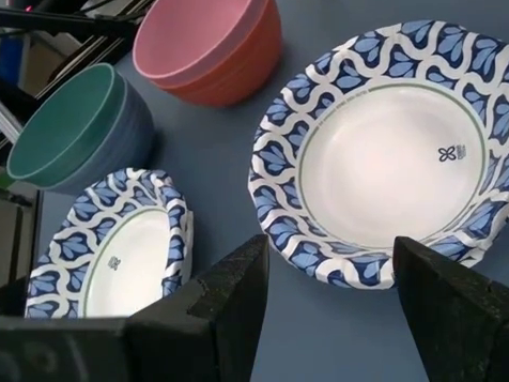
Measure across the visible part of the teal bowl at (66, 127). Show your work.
Actual span ≈ 15.0 cm
Edges: (17, 179), (120, 76)
Span in pixels = √((120 − 17)² + (179 − 76)²) = 146 px
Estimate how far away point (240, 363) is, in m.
0.075
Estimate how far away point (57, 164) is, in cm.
31.7
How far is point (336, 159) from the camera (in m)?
0.272
